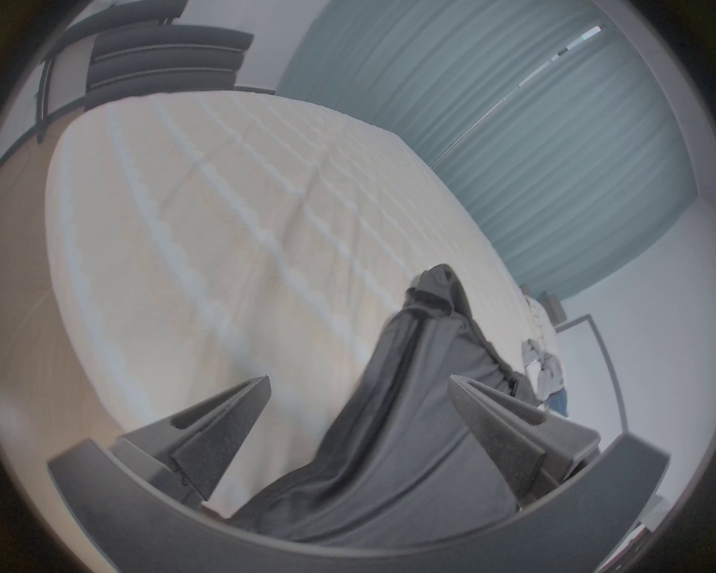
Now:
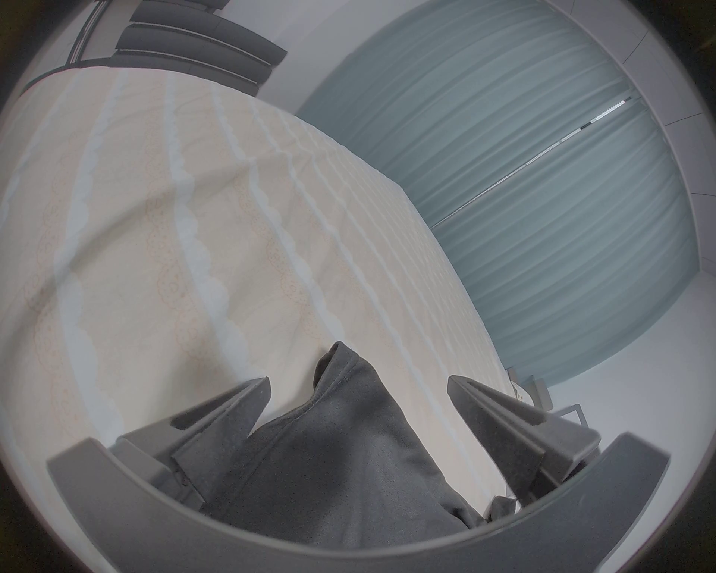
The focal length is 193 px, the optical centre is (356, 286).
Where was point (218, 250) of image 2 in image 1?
[345, 188]
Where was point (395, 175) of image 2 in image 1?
[390, 122]
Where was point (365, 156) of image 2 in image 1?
[357, 110]
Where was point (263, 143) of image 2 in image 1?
[319, 132]
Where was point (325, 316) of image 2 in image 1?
[388, 213]
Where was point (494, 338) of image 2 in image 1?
[505, 257]
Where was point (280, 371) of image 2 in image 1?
[382, 228]
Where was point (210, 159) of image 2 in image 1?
[312, 148]
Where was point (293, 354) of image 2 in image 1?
[383, 223]
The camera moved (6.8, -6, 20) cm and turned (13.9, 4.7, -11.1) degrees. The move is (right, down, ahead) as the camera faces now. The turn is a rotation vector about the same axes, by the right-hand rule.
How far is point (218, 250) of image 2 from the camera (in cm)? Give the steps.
Same point in image 1: (345, 188)
Lens distortion: too large to triangulate
Depth ~ 10.6 cm
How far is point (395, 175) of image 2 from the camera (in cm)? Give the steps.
Same point in image 1: (390, 122)
Lens distortion: too large to triangulate
Depth ~ 125.7 cm
